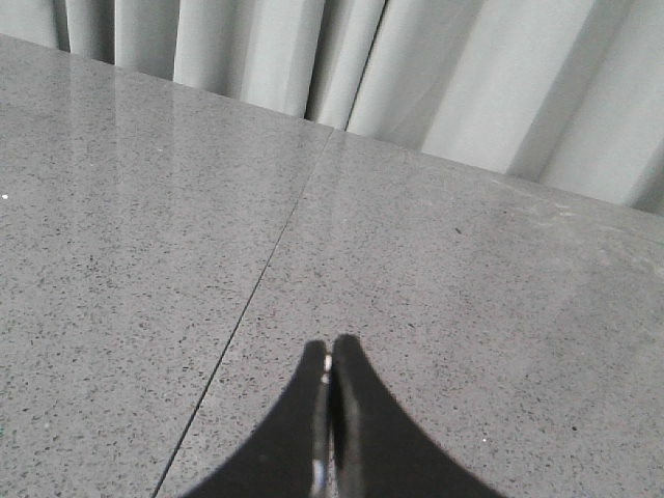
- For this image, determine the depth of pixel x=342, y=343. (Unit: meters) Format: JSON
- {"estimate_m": 0.110}
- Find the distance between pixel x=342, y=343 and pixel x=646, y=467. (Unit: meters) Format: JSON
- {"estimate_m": 0.323}
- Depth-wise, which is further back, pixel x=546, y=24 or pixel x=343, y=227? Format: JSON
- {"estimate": "pixel x=546, y=24"}
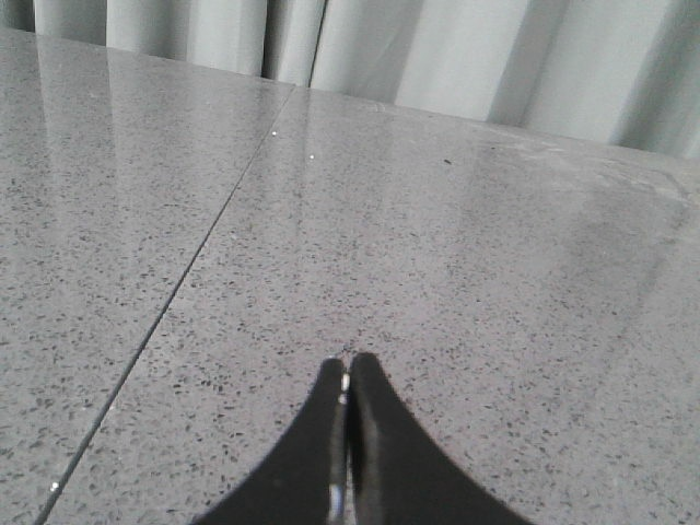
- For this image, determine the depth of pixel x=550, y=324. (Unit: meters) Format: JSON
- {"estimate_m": 0.289}
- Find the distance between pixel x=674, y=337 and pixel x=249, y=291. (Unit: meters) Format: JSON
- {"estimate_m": 0.233}
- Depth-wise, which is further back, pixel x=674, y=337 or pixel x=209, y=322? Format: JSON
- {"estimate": "pixel x=674, y=337"}
